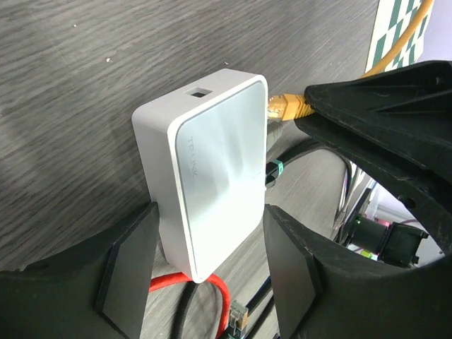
- Is 0.2 m more than the distance from the fingertips to the yellow plug? Answer yes or no.
- Yes
